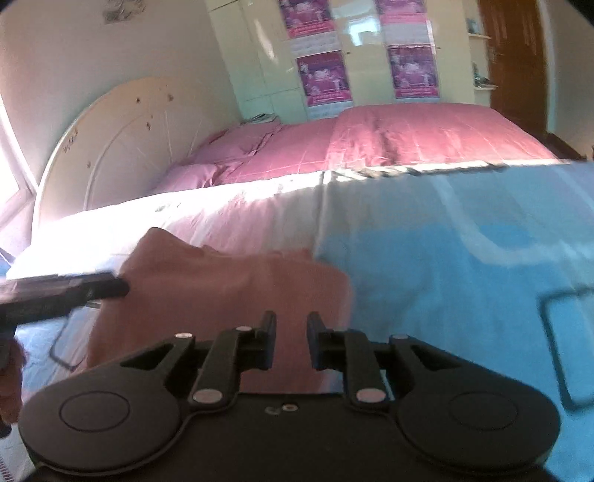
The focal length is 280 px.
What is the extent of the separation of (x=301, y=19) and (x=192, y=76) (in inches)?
39.76

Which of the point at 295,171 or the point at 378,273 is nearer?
the point at 378,273

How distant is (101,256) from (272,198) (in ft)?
1.11

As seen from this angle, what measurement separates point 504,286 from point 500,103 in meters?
3.01

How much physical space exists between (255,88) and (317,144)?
131.7cm

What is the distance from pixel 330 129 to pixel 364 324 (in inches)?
60.70

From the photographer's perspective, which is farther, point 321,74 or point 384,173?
point 321,74

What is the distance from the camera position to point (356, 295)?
0.24 m

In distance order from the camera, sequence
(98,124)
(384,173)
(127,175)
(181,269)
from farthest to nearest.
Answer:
1. (127,175)
2. (98,124)
3. (384,173)
4. (181,269)

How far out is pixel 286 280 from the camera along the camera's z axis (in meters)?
0.22

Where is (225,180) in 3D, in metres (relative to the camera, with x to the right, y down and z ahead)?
(-0.322, -0.365, 1.222)

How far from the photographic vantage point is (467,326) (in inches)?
7.23

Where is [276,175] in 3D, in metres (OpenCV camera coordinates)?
(-0.082, -0.355, 1.136)

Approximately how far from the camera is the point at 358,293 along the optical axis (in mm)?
242

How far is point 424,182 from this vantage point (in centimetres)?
33.8

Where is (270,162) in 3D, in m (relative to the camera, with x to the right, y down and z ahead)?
(-0.120, -0.467, 1.285)

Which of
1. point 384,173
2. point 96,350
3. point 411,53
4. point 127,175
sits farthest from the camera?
point 411,53

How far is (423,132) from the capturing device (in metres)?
1.08

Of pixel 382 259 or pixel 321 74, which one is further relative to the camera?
pixel 321 74

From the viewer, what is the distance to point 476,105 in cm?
134.6

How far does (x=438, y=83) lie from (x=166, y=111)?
2.15 meters

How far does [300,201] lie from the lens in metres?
0.38

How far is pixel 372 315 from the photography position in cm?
22.0
